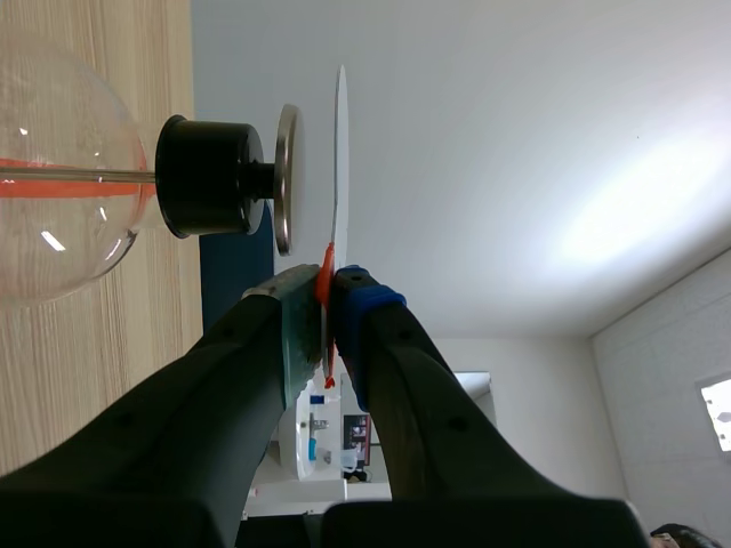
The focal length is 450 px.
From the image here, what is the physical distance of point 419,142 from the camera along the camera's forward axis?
1302 millimetres

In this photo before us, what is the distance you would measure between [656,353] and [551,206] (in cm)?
120.3

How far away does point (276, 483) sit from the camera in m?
2.157

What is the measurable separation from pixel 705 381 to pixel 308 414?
6.209 feet

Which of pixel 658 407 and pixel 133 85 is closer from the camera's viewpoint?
pixel 133 85

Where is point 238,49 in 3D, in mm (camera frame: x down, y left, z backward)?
(-507, 307, -1011)

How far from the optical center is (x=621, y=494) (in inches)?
91.77

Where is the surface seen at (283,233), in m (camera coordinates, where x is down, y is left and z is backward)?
(-0.011, 0.027, -0.134)

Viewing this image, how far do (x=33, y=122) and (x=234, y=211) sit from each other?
5.7cm

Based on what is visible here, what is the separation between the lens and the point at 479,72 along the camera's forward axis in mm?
1089

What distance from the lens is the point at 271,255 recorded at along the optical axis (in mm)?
626

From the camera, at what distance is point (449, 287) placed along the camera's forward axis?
211.9 cm

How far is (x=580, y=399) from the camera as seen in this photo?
2559mm

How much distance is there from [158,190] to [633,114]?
4.586 feet

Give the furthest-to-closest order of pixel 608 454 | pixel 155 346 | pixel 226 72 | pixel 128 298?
pixel 608 454 > pixel 226 72 > pixel 155 346 > pixel 128 298

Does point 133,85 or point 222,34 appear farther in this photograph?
point 222,34

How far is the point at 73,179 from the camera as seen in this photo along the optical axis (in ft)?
0.408

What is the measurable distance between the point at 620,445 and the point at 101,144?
9.410ft

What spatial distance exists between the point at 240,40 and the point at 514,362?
7.461ft

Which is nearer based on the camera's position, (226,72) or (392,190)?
(226,72)

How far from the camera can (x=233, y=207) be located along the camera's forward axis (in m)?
0.135

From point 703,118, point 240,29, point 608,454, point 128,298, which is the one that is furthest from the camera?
point 608,454

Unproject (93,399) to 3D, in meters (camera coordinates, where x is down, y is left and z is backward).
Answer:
(0.086, 0.188, -0.297)
